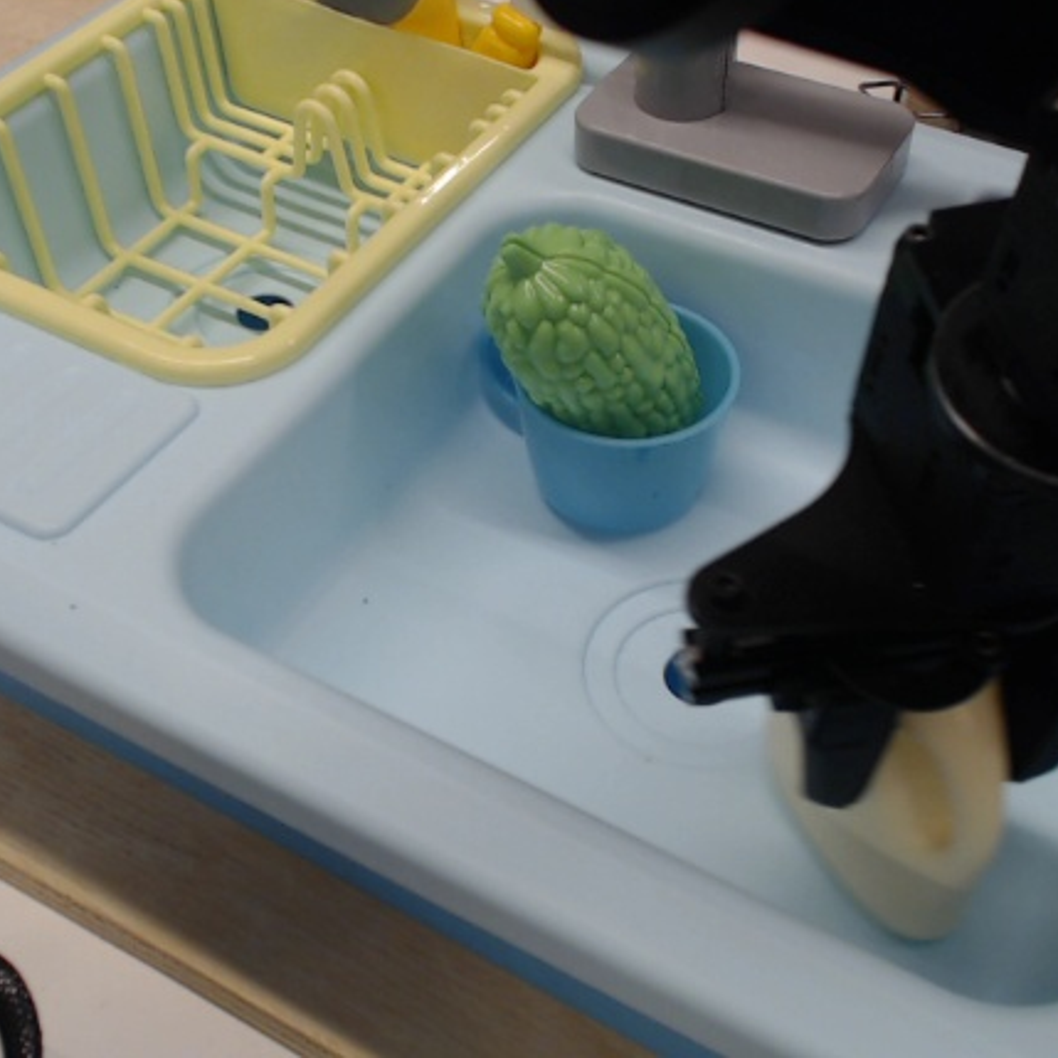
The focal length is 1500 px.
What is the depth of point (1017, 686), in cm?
28.6
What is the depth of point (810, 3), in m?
0.129
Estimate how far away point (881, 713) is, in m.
0.250
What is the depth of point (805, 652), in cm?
25.1
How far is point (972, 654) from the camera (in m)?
0.261
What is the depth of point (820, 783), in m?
0.271
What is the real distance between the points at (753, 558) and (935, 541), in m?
0.029
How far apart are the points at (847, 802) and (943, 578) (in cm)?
6.9
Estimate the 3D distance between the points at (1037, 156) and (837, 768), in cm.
12.1
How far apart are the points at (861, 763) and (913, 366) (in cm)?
7.7
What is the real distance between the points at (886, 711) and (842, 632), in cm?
1.6
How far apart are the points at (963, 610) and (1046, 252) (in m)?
0.066
